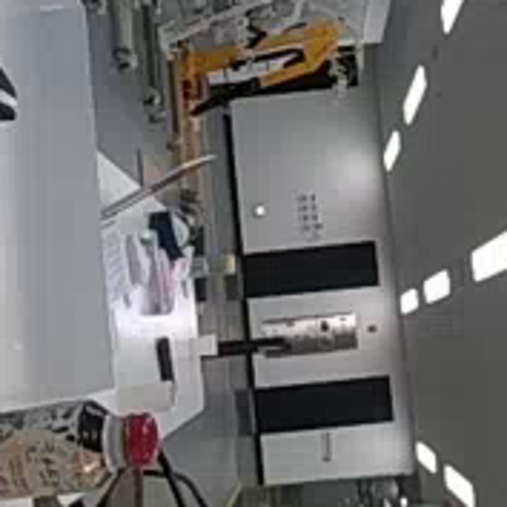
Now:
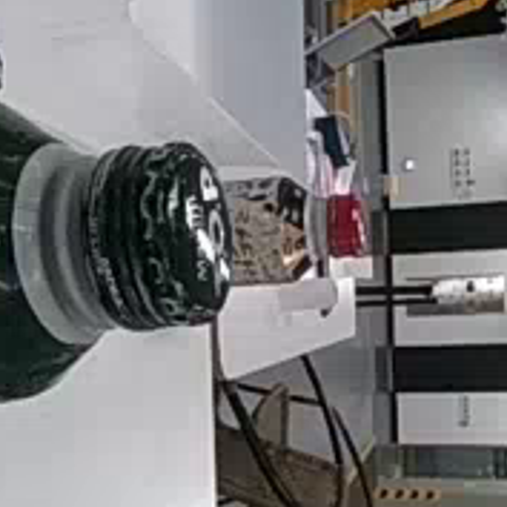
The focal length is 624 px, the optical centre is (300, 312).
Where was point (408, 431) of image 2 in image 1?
[273, 471]
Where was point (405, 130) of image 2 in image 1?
[253, 179]
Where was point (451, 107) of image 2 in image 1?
[295, 157]
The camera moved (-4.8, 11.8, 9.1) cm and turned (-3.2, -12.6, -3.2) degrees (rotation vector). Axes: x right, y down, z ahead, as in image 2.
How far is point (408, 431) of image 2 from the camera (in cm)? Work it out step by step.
Same point in image 1: (273, 471)
Lens distortion: small
With the camera's turn undone = (273, 471) rotated by (3.2, 12.6, 3.2) degrees = (403, 438)
Parallax in y = 438 - 431 = 7 px, too small to triangulate
Estimated depth ≈ 730.1 cm
